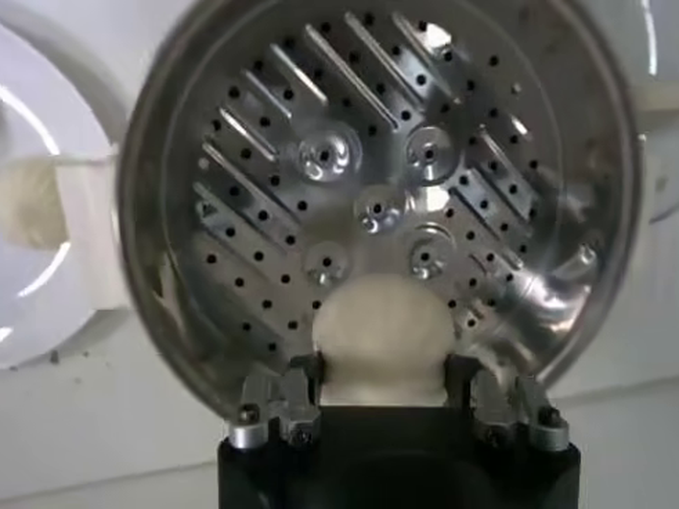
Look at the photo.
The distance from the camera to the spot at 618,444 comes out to 49 centimeters.
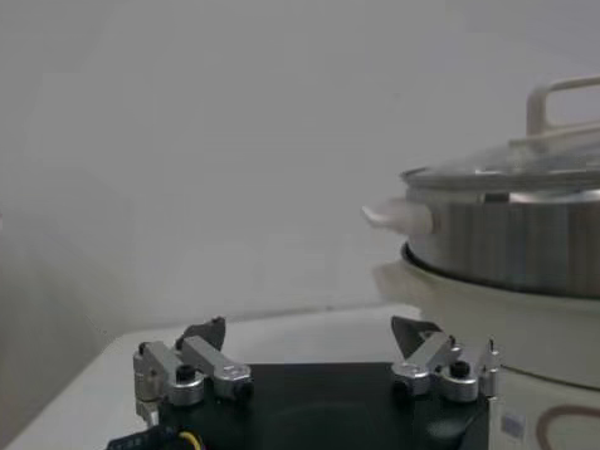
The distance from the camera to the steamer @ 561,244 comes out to 24 centimeters.
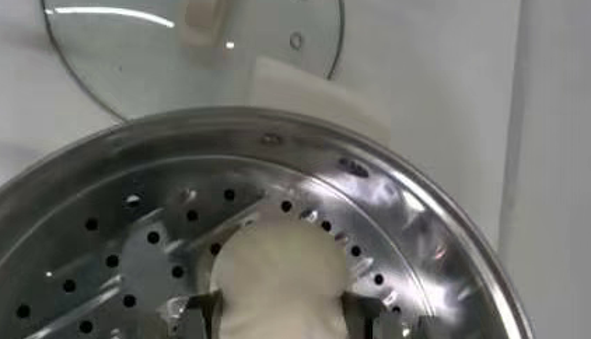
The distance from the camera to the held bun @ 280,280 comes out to 23 centimeters.
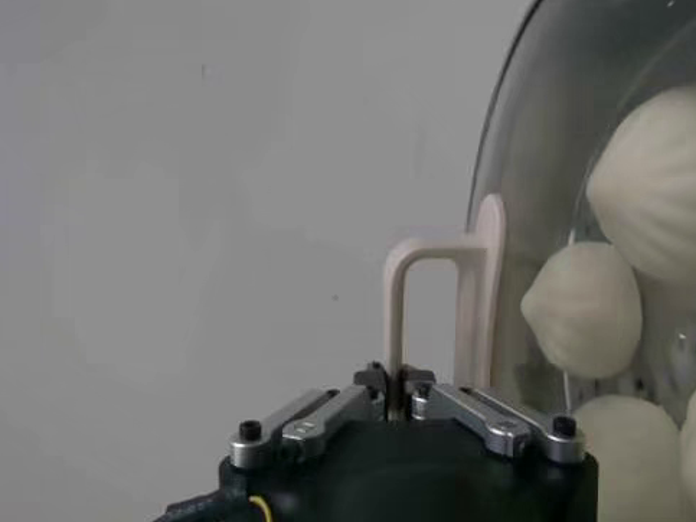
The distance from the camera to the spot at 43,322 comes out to 53 centimeters.
